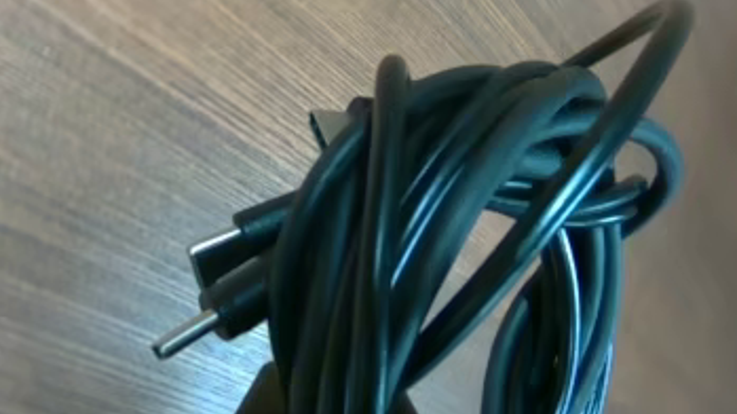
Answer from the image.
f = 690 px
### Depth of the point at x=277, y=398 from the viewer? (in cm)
Somewhere near 8 cm.

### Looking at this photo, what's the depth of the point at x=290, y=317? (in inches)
About 4 in from the camera.

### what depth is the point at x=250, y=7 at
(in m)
0.26 m, roughly.

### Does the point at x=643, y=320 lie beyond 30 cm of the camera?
yes

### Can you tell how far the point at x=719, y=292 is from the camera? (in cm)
Close to 61 cm.

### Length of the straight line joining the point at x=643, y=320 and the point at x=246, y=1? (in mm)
That's roughly 395 mm.

